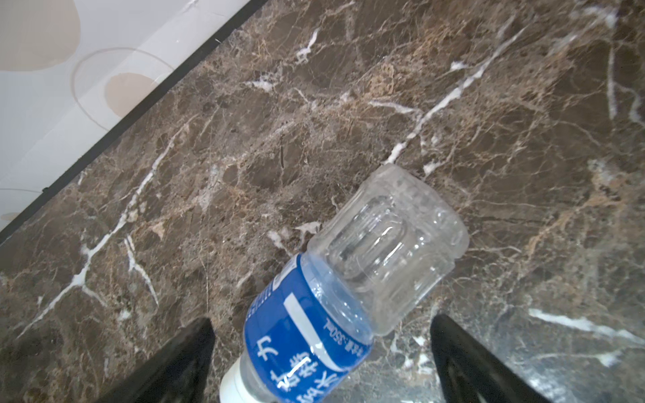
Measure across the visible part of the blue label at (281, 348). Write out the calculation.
Actual size ≈ 4.4 cm
Edge pixels: (256, 369), (326, 313)
Apparent size = sqrt((326 - 256)^2 + (369 - 313)^2) = 90 px
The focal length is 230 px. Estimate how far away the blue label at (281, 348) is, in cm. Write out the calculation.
Depth = focal length * actual size / apparent size = 230 * 4.4 / 90 = 11.2 cm
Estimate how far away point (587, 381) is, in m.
0.128
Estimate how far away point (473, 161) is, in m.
0.153
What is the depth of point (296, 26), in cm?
19.5
